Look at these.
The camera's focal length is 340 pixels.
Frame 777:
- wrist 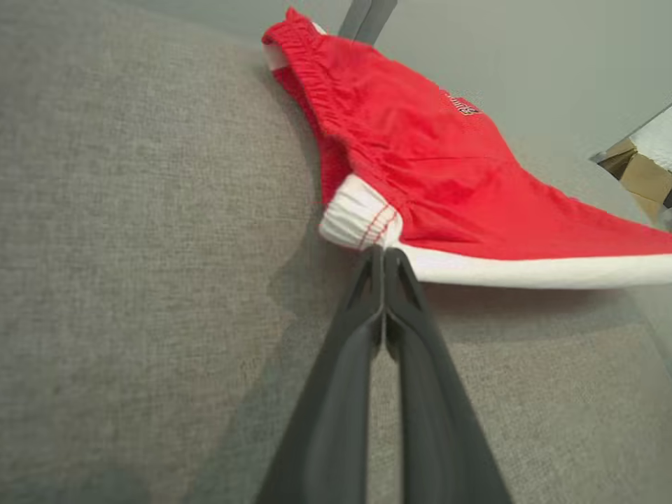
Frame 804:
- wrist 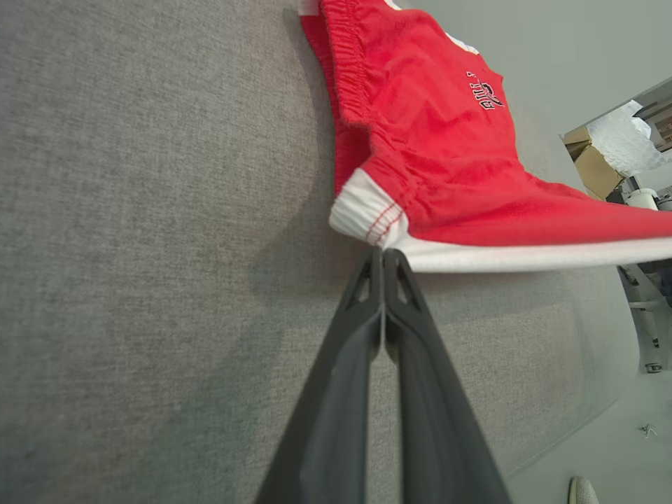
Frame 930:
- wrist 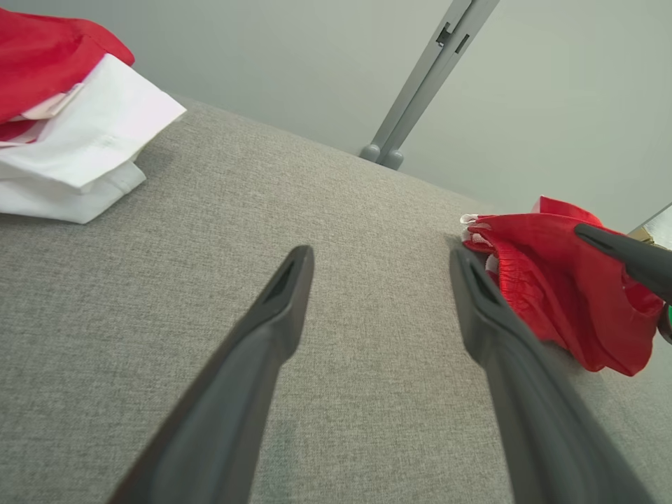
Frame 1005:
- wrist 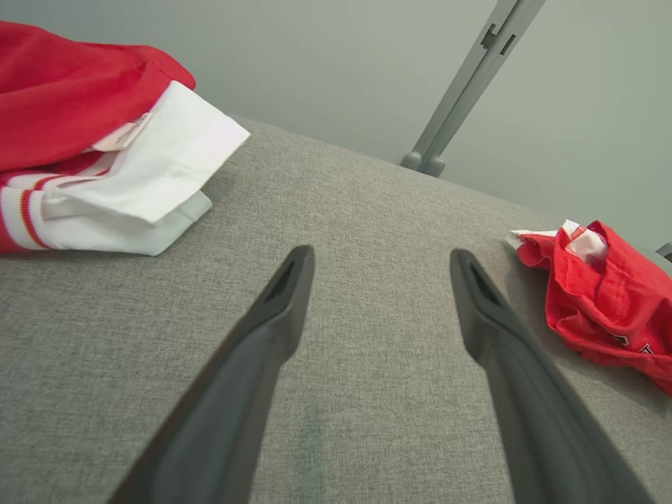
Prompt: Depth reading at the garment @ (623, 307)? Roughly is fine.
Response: I'd estimate 225 mm.

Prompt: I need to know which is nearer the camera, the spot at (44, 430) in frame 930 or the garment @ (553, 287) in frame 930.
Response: Pretty sure it's the spot at (44, 430) in frame 930.

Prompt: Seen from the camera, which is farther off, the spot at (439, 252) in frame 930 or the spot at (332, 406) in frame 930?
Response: My answer is the spot at (439, 252) in frame 930.

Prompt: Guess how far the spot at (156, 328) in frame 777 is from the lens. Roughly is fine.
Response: 112 mm from the camera.

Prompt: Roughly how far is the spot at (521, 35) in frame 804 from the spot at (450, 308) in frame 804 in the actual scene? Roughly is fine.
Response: They're about 723 mm apart.

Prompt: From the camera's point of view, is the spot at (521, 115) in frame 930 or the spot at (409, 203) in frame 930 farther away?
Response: I think the spot at (521, 115) in frame 930.

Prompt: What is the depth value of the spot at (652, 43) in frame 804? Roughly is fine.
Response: Maybe 663 mm.

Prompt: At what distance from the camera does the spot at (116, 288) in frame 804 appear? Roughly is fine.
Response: Approximately 112 mm.

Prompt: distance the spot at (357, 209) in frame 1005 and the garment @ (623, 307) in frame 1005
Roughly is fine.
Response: Close to 209 mm.

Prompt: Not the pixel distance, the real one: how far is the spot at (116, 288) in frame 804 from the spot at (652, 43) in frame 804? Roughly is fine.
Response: They're about 1079 mm apart.

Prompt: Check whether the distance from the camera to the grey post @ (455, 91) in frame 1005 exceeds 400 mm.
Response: yes

